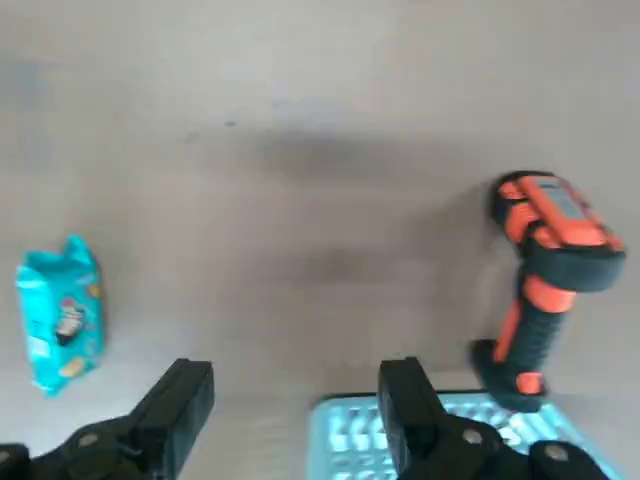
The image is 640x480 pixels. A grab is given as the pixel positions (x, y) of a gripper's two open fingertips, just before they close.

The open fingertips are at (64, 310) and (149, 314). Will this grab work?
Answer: No

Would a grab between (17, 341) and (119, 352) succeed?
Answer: Yes

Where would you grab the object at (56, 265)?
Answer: [[19, 311], [112, 329]]

